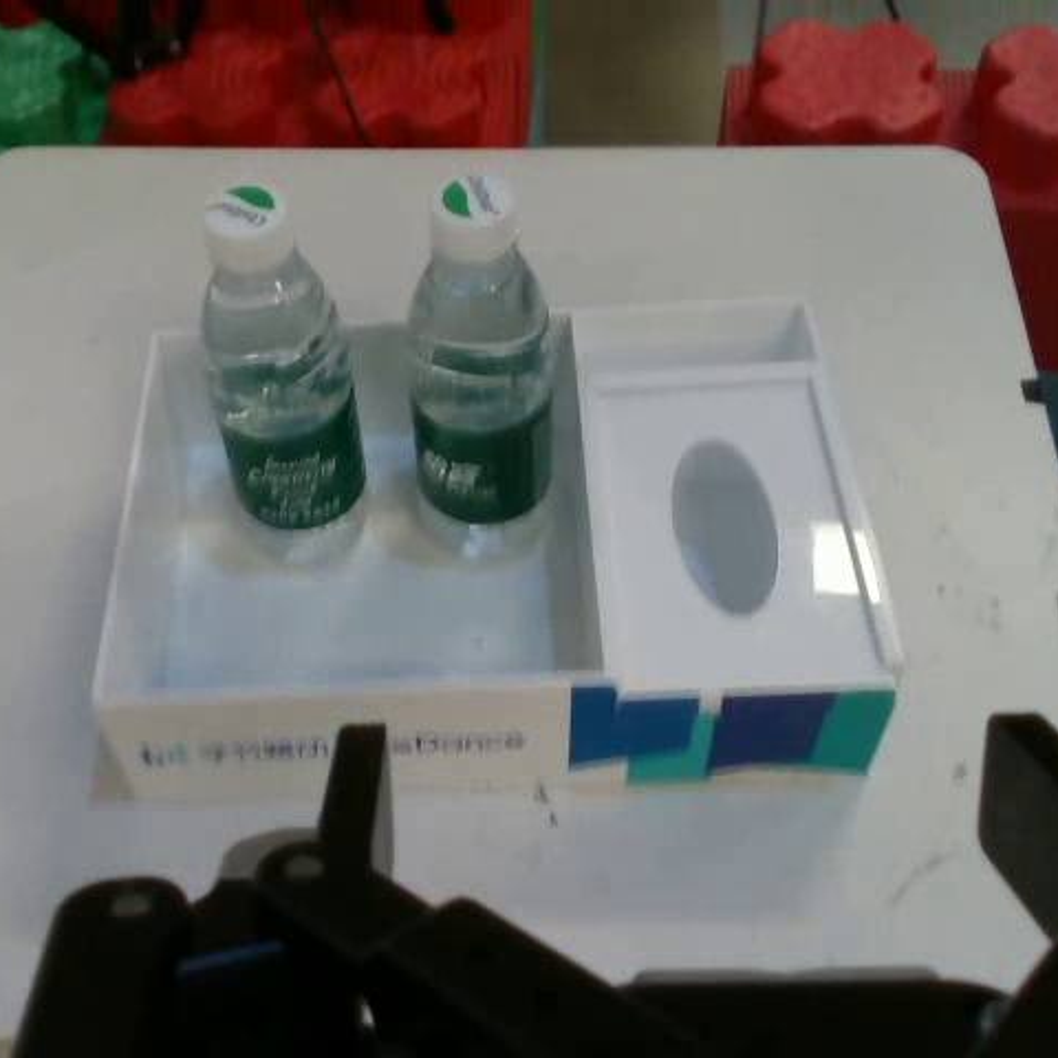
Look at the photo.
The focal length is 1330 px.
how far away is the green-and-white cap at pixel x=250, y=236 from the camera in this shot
about 19 in
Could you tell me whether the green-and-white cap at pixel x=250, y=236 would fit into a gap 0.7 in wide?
no
